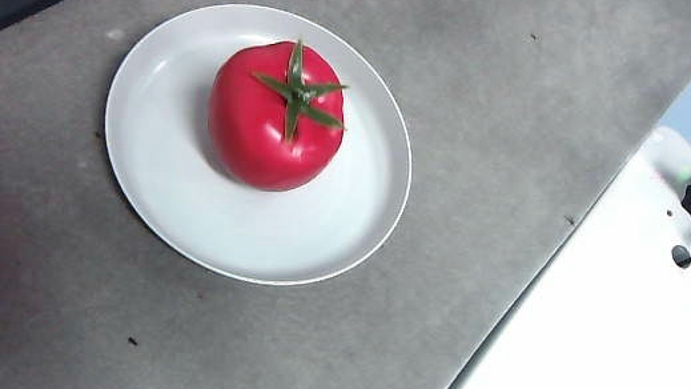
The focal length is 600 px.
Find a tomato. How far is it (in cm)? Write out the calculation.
Position in the image: (276, 115)
Edge pixels: (277, 43), (277, 189)
Span in the image = 189 − 43 = 146 px
Real span ≈ 7.9 cm
Depth = focal length × real span ÷ span in the image = 600 × 7.9 ÷ 146 = 32.5 cm
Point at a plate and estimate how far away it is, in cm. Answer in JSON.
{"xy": [189, 185], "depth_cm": 35.8}
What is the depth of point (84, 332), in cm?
31.8
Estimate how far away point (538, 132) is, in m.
0.476
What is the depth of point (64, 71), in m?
0.353
